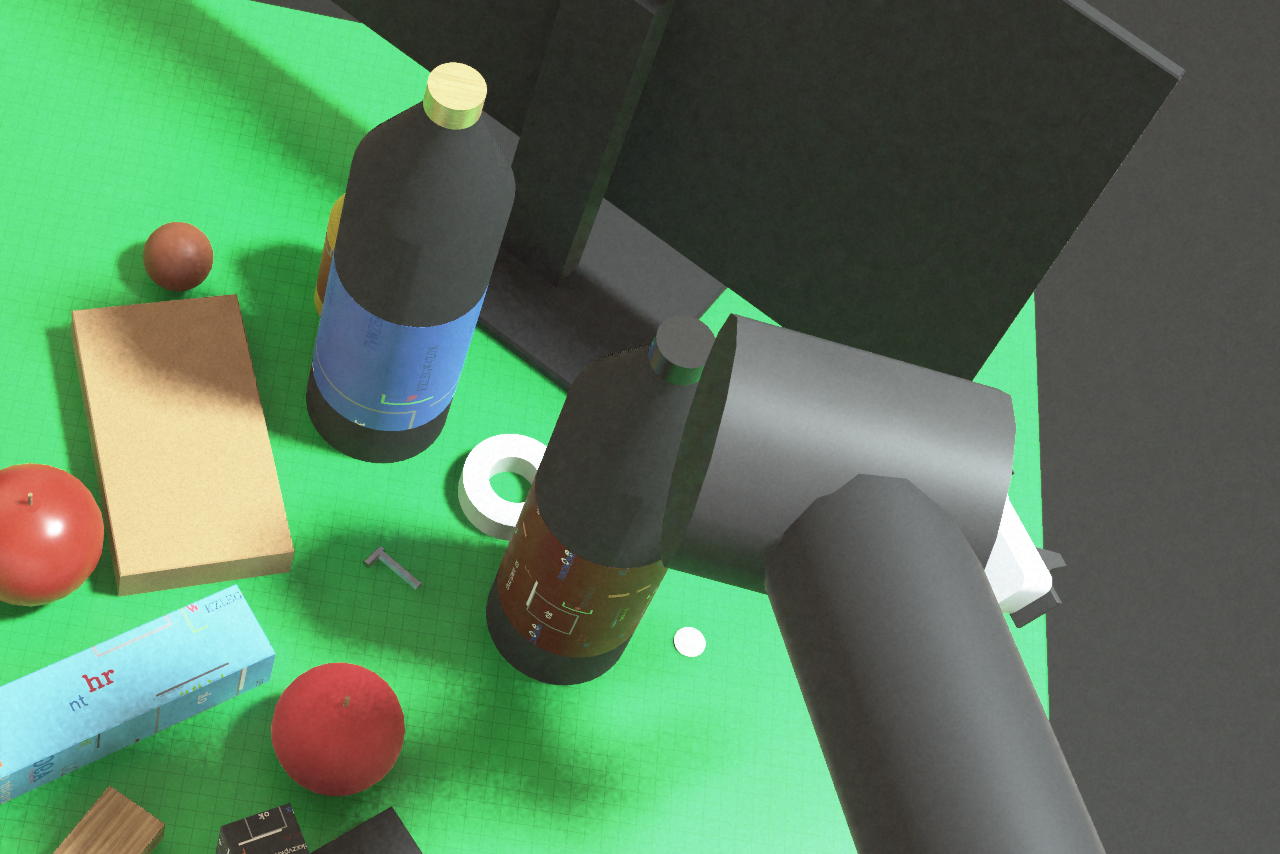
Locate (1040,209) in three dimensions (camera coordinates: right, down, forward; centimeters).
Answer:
(21.2, -11.5, 116.8)

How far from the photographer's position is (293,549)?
127.1cm

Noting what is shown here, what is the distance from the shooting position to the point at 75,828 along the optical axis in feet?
3.829

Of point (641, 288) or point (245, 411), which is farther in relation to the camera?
point (641, 288)

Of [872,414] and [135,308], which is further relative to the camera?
[135,308]

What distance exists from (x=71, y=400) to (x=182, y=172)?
7.24 inches

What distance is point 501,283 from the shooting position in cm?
141.9

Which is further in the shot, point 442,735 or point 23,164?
point 23,164

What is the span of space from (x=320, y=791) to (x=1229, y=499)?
1.551m

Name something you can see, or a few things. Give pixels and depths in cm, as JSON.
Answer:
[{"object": "bottle", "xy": [598, 512], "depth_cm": 112.5}]

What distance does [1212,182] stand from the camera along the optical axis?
2.739 meters

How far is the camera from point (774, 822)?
128.5cm

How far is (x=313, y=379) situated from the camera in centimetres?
132.1

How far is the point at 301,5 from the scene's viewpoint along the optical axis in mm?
2548

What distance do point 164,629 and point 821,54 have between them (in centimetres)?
47.6

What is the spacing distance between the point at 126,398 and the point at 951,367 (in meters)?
0.484

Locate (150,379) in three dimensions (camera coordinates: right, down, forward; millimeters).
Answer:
(-289, -28, 1305)

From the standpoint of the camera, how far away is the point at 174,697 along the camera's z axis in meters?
1.197
